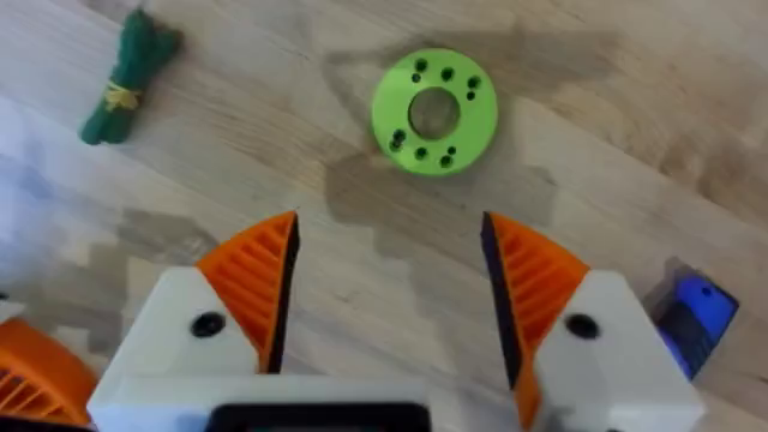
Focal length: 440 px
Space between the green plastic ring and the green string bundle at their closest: 5.7 in
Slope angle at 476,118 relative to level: 0°
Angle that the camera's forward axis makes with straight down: 17°
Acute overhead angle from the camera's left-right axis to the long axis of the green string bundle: 62°
